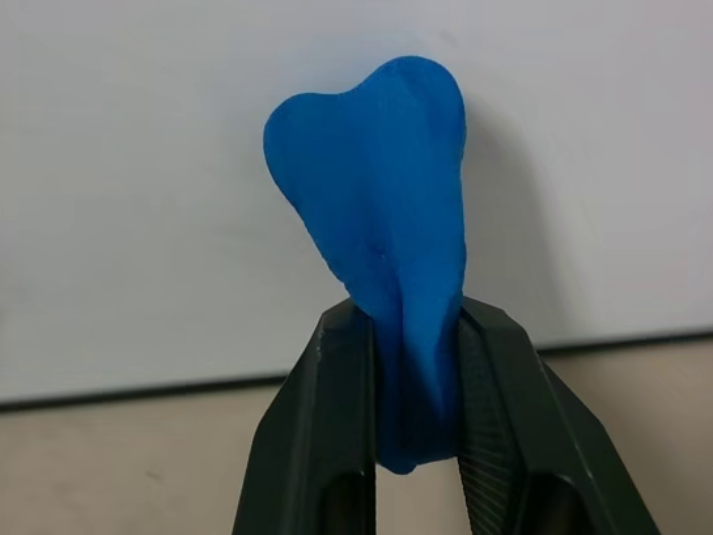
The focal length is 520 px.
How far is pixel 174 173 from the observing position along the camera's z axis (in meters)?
0.115

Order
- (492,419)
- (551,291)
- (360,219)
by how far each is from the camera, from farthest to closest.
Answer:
1. (551,291)
2. (360,219)
3. (492,419)

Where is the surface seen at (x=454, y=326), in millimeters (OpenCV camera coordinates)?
(15, 9, 82)

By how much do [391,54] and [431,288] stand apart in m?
0.053

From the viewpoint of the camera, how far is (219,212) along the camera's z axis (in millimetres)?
119

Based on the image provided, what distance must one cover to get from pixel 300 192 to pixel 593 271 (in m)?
0.082

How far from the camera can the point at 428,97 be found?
0.301ft

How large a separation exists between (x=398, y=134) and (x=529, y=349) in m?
0.042

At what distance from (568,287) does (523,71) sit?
56mm

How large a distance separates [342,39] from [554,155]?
0.175ft

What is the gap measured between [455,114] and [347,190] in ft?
0.080

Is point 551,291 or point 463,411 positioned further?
point 551,291

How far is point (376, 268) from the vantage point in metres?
0.085

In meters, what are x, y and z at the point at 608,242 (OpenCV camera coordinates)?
(0.062, -0.006, 0.128)

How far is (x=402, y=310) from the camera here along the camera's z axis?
82 mm

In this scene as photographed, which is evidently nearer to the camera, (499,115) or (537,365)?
(537,365)

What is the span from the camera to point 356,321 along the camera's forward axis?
0.266 ft

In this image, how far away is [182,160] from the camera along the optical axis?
0.374 feet

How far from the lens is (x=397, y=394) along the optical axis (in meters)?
0.082

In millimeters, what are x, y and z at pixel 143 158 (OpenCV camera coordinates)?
(-48, -24, 114)

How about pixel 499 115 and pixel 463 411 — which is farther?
pixel 499 115

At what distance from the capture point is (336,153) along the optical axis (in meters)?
0.092

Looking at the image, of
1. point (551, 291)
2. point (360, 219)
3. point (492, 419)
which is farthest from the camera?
point (551, 291)
